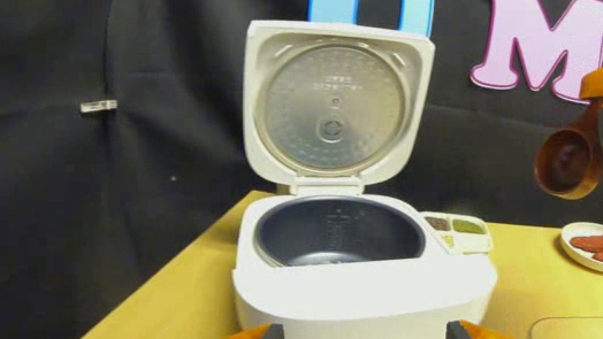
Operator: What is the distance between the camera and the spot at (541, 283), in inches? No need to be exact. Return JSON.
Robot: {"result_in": 20}
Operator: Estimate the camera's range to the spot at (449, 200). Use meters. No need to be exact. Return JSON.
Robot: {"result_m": 0.83}
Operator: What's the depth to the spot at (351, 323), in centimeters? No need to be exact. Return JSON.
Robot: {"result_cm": 24}
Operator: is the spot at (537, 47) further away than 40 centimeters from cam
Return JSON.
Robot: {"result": true}
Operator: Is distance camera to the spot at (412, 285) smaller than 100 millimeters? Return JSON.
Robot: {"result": false}
